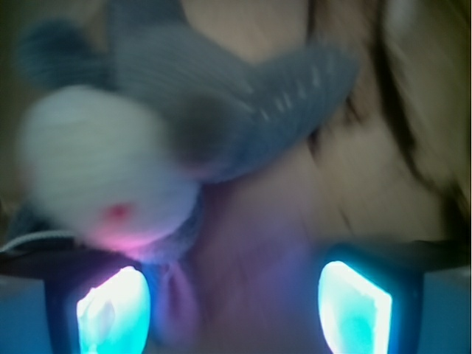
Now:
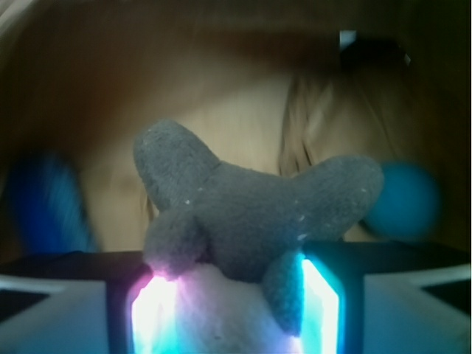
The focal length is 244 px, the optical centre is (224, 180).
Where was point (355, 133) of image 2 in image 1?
[446, 26]
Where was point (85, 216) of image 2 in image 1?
out of view
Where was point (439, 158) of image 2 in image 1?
out of view
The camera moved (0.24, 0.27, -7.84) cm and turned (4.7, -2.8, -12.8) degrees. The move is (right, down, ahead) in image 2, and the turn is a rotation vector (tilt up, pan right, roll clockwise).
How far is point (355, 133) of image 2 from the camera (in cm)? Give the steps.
Same point in image 1: (446, 26)
Lens distortion: too large to triangulate
Depth by eye ≈ 14.2 cm
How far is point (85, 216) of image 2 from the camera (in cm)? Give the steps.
Same point in image 1: out of view, so can't triangulate
Depth by eye ≈ 14.4 cm
